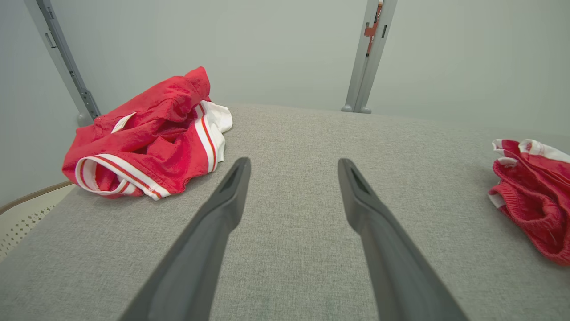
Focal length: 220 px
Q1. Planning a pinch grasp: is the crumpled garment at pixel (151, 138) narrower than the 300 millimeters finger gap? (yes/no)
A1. yes

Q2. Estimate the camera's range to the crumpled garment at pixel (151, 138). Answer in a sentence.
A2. The distance from the camera to the crumpled garment at pixel (151, 138) is 253 millimeters.

